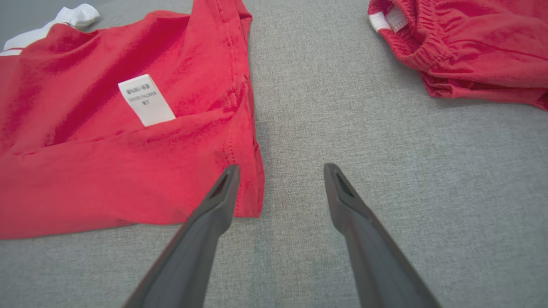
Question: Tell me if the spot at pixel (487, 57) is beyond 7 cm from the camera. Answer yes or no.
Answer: Yes.

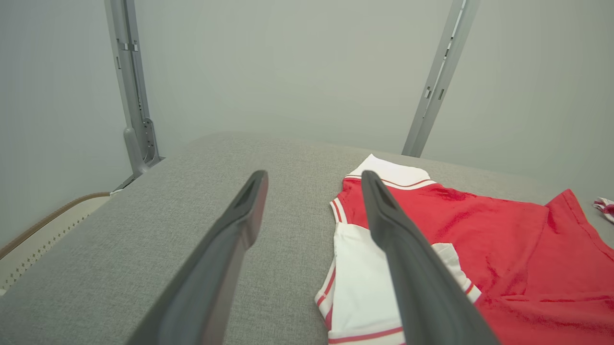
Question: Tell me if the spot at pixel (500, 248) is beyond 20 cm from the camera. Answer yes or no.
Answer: Yes.

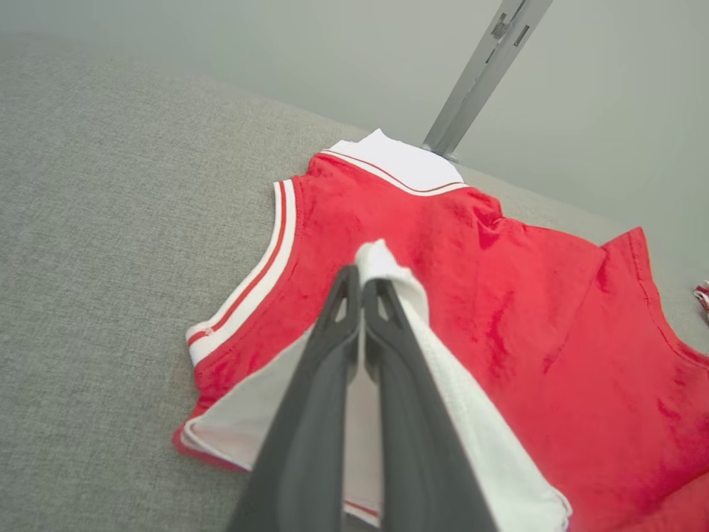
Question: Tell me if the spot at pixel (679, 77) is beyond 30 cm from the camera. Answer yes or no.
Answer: Yes.

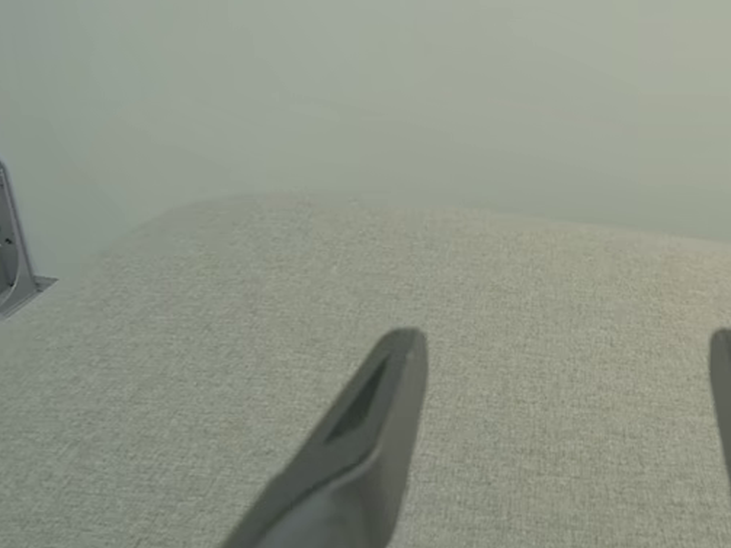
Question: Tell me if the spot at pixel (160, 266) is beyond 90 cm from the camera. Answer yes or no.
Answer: No.

